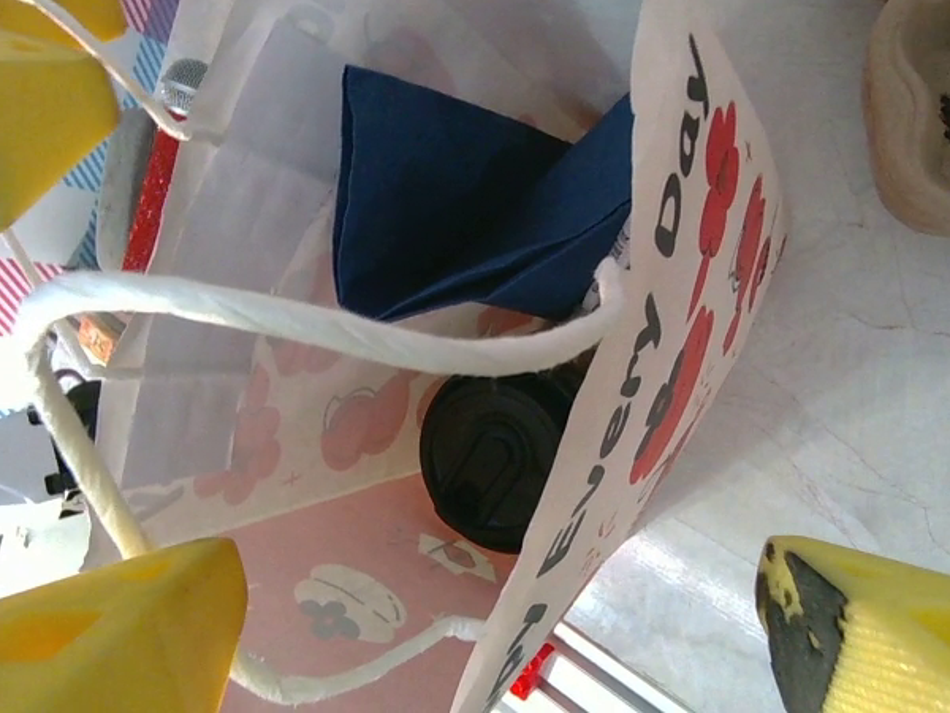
What is the separation between the fingertips and the black lid seen at (491, 434)? -> 18.9 centimetres
Is the tool tip closer to the navy napkin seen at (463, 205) or the bag seen at (273, 444)? -> The navy napkin
